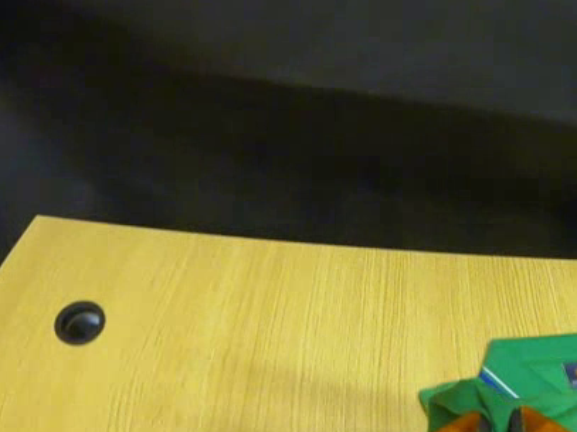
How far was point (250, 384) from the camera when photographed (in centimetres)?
32.7

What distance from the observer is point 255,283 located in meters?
0.390

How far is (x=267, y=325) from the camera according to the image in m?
0.362

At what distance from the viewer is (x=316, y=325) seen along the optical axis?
1.155 feet

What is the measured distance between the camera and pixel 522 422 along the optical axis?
0.109 meters

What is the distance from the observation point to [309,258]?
39.8cm

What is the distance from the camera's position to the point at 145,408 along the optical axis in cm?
32.4

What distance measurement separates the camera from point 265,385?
1.059ft
